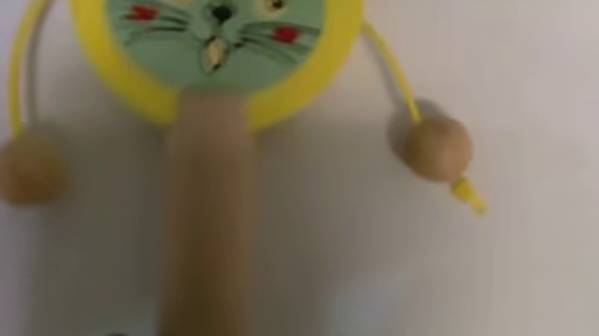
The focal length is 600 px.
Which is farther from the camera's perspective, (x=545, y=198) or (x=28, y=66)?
(x=545, y=198)

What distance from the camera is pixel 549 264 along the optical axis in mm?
126

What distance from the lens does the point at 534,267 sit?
125mm

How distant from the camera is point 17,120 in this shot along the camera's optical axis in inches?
4.06

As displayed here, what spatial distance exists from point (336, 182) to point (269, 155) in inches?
0.55

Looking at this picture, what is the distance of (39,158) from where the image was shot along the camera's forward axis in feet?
0.33

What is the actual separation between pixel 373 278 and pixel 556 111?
5.1 cm

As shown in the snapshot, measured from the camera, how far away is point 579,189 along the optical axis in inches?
5.04

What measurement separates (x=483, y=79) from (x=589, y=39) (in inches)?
0.97

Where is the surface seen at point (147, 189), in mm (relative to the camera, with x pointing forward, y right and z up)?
(108, -28, -4)

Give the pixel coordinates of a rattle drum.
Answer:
[216,4]

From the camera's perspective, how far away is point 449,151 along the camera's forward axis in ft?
0.38

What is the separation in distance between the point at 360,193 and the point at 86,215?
5.2 centimetres

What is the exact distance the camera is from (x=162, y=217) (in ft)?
0.35

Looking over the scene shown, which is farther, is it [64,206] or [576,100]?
[576,100]

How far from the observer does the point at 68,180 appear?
105mm

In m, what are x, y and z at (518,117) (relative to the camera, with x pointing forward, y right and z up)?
(0.125, 0.043, 0.010)
